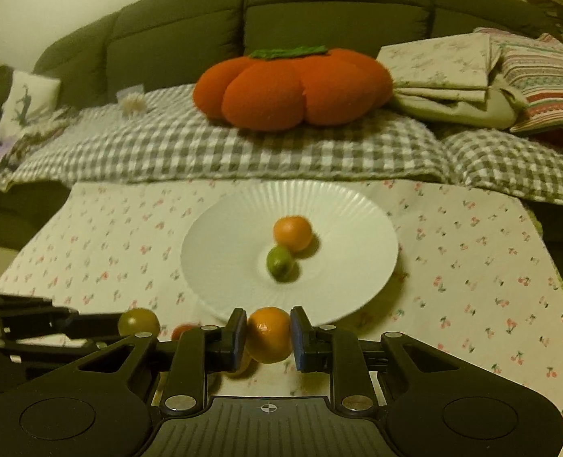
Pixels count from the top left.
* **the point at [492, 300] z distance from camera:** 24.4 cm
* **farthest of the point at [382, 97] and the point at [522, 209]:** The point at [382, 97]
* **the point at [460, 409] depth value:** 4.7 cm
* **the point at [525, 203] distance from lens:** 36.7 cm
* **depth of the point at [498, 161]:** 38.3 cm
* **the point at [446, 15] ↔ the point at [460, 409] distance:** 101.4 cm
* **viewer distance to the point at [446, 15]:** 63.6 cm
